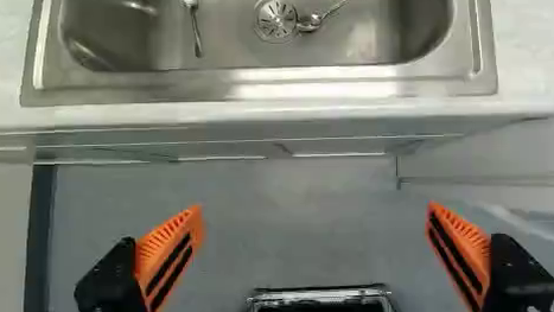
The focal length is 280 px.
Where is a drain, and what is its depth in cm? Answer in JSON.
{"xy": [275, 16], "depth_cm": 60.0}
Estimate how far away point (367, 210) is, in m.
1.188
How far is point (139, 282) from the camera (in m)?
0.117
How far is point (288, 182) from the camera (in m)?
1.204
